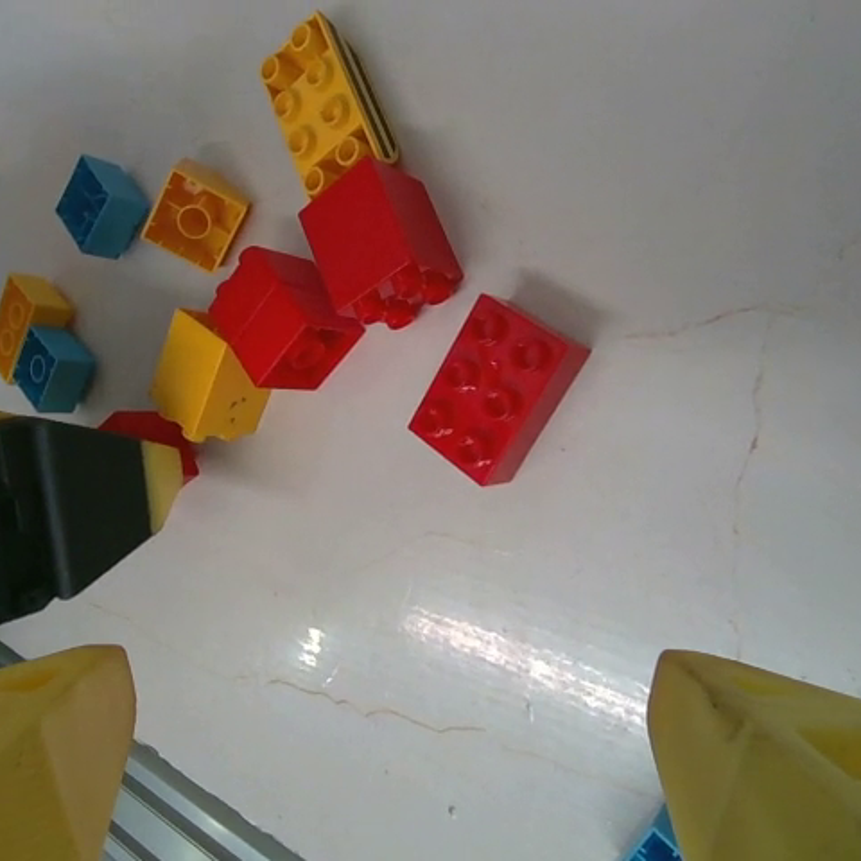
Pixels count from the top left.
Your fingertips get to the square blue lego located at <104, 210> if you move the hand 0.125 metres to the left, 0.021 metres up and 0.246 metres forward.
